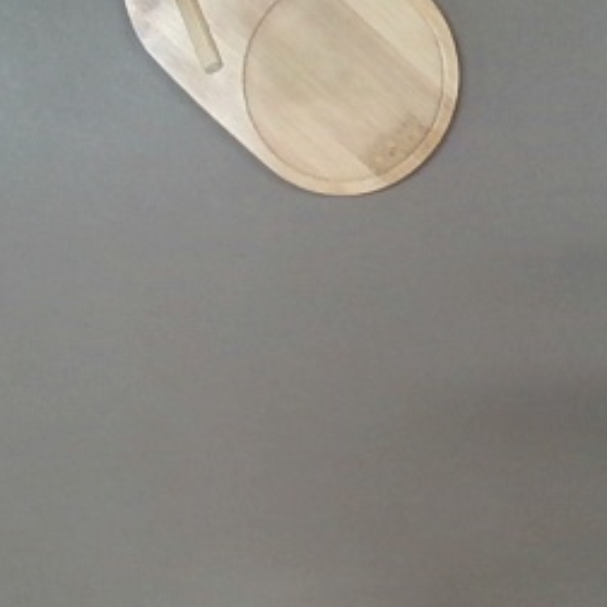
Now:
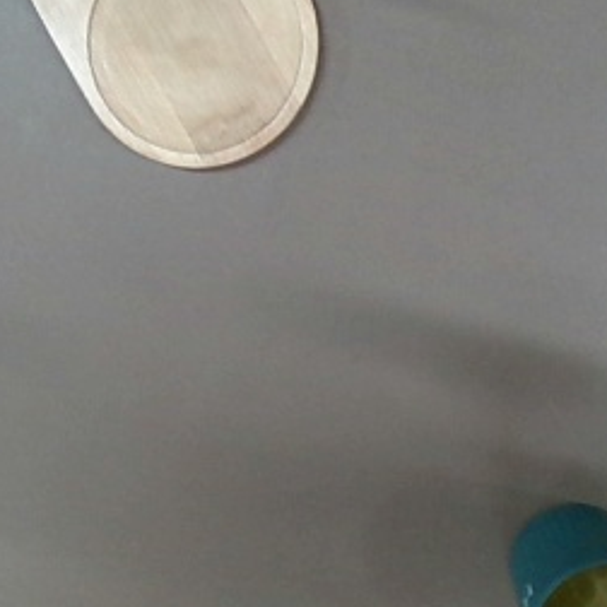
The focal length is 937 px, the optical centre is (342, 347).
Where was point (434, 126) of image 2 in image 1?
[579, 78]
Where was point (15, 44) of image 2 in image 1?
[183, 136]
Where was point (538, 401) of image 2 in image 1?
out of view
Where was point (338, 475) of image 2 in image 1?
[587, 418]
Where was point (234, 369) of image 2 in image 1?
[466, 355]
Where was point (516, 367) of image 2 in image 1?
out of view
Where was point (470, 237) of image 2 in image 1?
out of view
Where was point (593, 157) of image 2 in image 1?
out of view
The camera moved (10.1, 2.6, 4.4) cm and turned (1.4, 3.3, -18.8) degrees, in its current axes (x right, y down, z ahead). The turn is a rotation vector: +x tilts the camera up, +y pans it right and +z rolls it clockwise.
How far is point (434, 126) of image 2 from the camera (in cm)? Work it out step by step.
Same point in image 1: (579, 78)
Lens distortion: small
Corrected for the turn = (579, 78) rotated by (-1.4, -3.3, 18.8) degrees = (591, 186)
Disparity in x = 591 - 434 = 157 px
Pixels from centre = 591 - 342 = 249 px
Depth = (focal length × move right - pixels from centre × move ahead) / disparity = (937 × 10.1 - 249 × 4.4) / 157 = (9463.7 - 1095.6) / 157 = 8368.1 / 157 = 53.3 cm
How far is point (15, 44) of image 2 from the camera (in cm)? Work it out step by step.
Same point in image 1: (183, 136)
Lens distortion: small
Corrected for the turn = (183, 136) rotated by (-1.4, -3.3, 18.8) degrees = (202, 109)
Disparity in x = 202 - 15 = 187 px
Pixels from centre = 202 - 342 = -140 px
Depth = (focal length × move right - pixels from centre × move ahead) / disparity = (937 × 10.1 - (-140) × 4.4) / 187 = (9463.7 - (-616)) / 187 = 10079.7 / 187 = 53.9 cm
